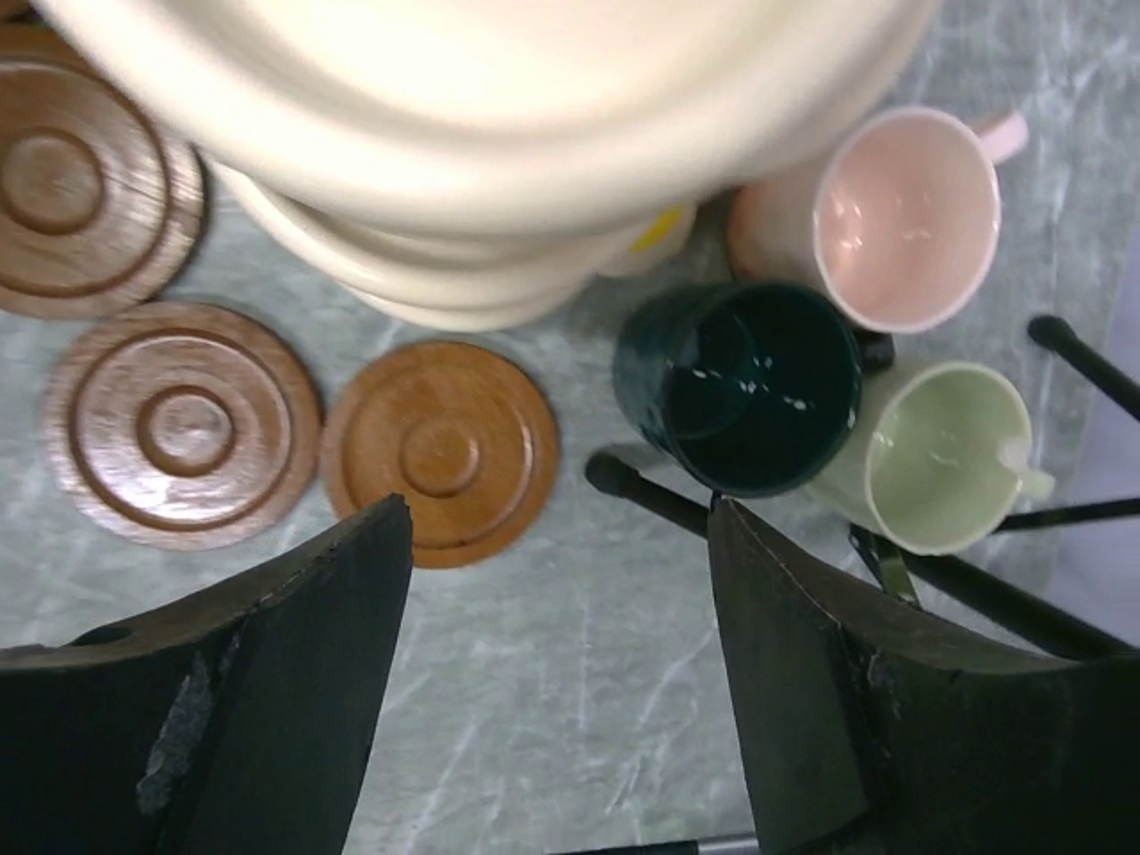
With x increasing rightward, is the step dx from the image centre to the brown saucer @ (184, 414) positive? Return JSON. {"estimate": "no"}
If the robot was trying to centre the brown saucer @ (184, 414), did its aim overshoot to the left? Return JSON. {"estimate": "no"}
